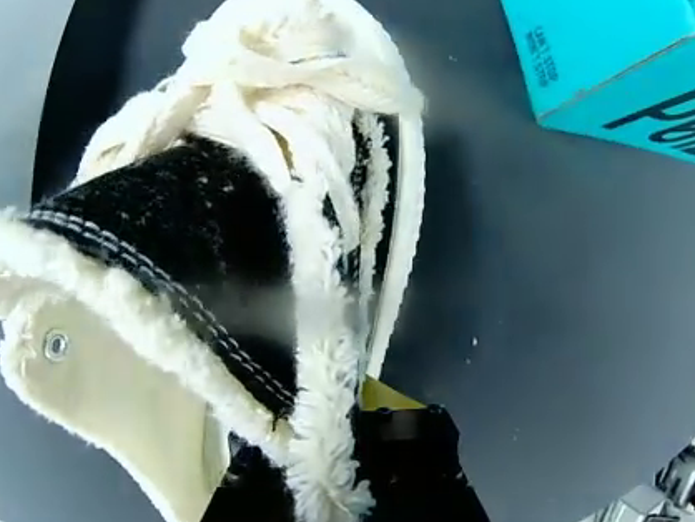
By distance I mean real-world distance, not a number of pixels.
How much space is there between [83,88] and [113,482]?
30.6 centimetres

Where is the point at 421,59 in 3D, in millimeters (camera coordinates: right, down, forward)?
(52, -140, 212)

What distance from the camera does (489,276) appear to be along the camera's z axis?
22.0 centimetres

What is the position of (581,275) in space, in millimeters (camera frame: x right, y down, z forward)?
(182, 12, 230)

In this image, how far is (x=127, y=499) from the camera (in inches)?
7.55

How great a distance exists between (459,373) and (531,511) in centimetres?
18.7

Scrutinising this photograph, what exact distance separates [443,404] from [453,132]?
183 mm

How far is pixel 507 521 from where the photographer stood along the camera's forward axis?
0.751 feet

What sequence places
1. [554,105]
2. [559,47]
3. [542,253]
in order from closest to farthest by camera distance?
[559,47] < [554,105] < [542,253]

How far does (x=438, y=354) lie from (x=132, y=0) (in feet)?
1.177

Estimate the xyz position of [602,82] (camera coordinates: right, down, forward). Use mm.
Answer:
(149, -102, 143)

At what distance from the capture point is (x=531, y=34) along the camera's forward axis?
0.194 m

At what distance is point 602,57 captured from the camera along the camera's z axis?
5.33 inches

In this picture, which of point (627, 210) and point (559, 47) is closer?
point (559, 47)

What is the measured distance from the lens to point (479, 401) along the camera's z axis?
0.724 feet

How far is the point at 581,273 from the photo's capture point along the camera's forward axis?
23.0 cm

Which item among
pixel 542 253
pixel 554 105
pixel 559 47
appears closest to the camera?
pixel 559 47

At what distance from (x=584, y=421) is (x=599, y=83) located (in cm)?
26.9

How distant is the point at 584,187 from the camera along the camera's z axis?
229 mm

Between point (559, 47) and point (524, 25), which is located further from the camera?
point (524, 25)

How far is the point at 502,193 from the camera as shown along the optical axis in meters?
0.220

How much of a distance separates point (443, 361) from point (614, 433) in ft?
0.759
